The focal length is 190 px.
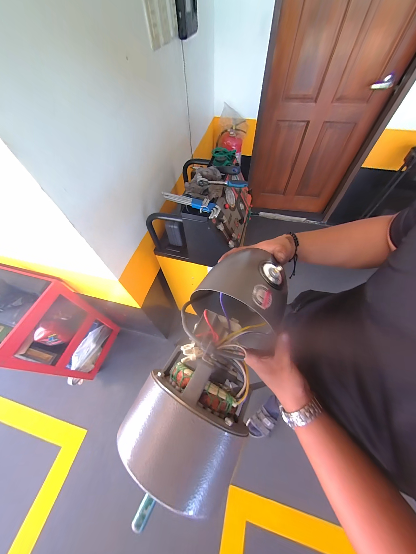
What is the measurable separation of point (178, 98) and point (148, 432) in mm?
1121

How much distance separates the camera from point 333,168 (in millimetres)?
1602

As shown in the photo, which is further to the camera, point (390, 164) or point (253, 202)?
point (253, 202)

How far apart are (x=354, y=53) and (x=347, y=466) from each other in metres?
2.176

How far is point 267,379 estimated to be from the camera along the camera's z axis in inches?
12.39

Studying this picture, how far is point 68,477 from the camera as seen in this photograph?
103.3cm

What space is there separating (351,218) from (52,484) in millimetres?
2754

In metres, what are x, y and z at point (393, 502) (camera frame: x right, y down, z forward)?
(0.235, 0.286, 0.239)

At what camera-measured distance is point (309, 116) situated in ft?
4.189

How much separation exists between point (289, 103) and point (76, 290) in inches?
66.57

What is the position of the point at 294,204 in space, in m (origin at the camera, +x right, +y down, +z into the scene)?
(0.856, -0.722, 1.873)

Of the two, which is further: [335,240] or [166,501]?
[335,240]

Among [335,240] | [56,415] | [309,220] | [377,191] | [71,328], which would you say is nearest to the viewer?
[335,240]

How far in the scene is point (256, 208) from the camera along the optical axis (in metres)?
1.925

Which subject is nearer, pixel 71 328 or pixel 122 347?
pixel 71 328

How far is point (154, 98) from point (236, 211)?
0.548m

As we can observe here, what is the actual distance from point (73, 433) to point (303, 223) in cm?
242.0

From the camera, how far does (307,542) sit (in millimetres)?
868

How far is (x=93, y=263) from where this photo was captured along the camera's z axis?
0.675 meters

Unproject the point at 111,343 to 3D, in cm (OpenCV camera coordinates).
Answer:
(-64.9, 44.7, 126.7)

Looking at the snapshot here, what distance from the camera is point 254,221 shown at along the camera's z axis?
198.1 centimetres

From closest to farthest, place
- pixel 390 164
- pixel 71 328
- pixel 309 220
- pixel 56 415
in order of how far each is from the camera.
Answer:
pixel 71 328 < pixel 56 415 < pixel 390 164 < pixel 309 220

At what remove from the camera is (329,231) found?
1.341ft
